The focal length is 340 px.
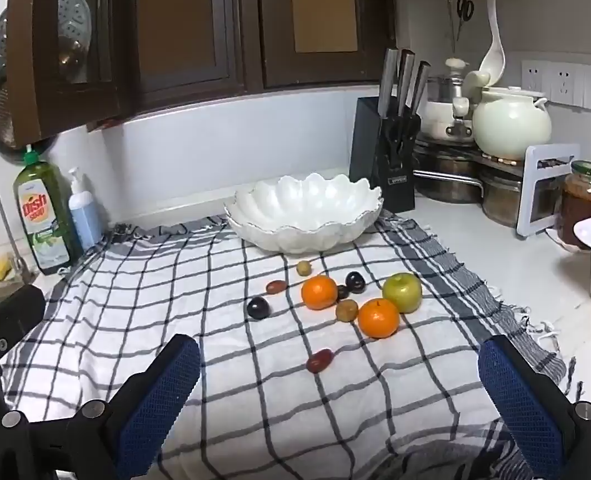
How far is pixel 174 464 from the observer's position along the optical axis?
0.791ft

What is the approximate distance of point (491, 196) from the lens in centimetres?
58.1

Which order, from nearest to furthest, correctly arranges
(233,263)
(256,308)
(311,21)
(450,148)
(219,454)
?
(219,454) < (256,308) < (233,263) < (450,148) < (311,21)

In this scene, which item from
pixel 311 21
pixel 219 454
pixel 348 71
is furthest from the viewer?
pixel 348 71

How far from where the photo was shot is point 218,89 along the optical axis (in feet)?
2.554

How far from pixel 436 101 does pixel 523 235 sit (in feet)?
1.156

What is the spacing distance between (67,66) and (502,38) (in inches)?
37.47

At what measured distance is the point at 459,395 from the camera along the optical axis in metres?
0.268

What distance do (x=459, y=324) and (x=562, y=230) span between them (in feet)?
1.072

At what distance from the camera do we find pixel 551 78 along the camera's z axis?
1.645ft

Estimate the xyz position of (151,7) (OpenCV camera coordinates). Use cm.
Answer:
(-38.4, -57.4, 66.2)

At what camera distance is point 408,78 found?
52.9 centimetres

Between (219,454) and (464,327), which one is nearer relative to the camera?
(219,454)

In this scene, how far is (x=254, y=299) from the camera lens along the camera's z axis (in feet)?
1.393

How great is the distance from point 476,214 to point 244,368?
54.5 centimetres

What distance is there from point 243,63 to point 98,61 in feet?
1.109

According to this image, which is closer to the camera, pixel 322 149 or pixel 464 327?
pixel 464 327

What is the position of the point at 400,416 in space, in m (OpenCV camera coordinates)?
(0.088, 0.157, 0.262)

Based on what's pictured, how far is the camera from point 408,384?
0.967ft

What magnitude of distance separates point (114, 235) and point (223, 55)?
50.2 centimetres

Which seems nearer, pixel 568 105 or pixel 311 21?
pixel 568 105

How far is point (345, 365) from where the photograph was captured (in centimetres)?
33.2

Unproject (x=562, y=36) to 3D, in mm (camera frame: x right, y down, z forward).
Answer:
(519, -416, 437)
